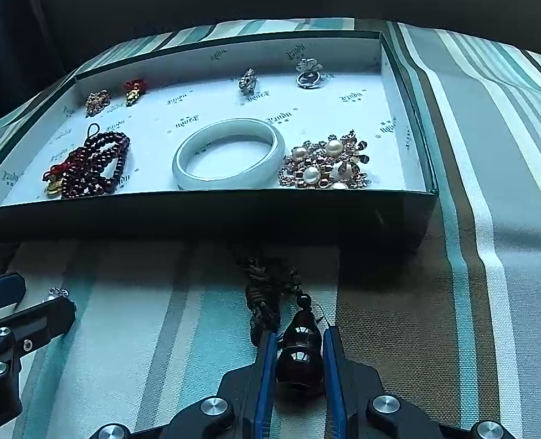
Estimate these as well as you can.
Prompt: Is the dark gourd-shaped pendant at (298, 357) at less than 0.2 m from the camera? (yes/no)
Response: Yes.

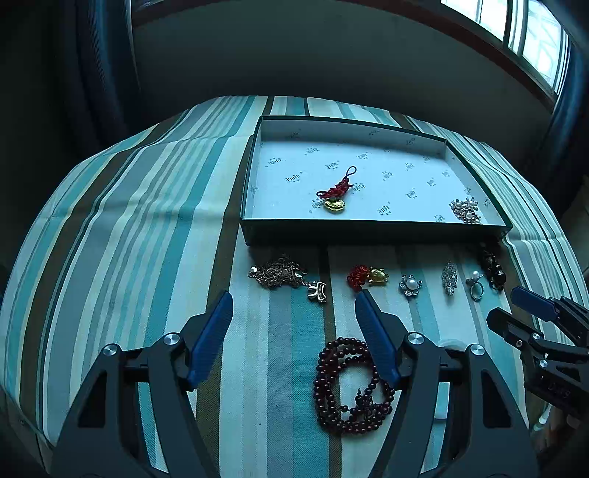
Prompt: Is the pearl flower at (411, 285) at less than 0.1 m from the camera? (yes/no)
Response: No.

